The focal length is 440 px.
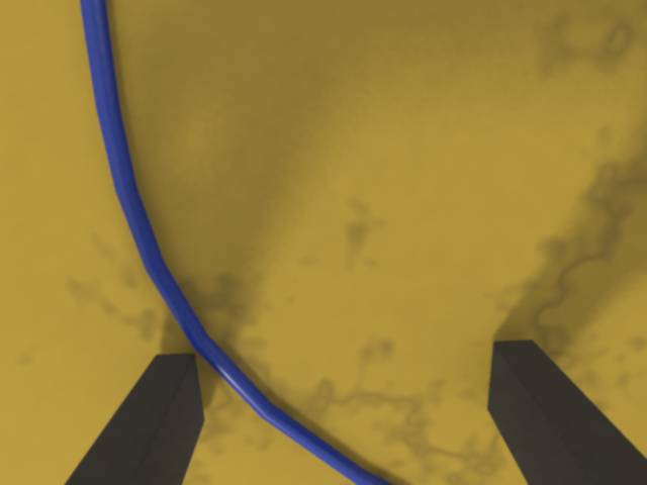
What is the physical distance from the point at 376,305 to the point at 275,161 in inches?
1.55

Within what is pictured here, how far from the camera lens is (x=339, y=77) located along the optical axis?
8.4cm

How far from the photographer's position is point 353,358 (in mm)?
105

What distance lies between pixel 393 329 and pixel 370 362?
0.010 meters

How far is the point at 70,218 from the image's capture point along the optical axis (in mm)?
93

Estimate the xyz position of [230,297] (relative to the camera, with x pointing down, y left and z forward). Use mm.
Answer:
(12, 21, 100)

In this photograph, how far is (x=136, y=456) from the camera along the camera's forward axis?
7.3cm

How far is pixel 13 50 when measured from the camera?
0.270 feet

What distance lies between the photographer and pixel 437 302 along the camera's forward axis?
10.0cm

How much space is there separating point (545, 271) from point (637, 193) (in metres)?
0.024

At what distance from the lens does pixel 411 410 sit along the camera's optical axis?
0.110 meters

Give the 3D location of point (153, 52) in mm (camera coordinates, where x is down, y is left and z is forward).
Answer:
(-36, 32, 82)

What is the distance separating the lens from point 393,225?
9.4 centimetres

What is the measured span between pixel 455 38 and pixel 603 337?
0.076 metres

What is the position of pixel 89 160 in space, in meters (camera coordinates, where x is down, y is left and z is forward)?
(-0.017, 0.047, 0.089)

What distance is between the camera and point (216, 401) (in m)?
0.109
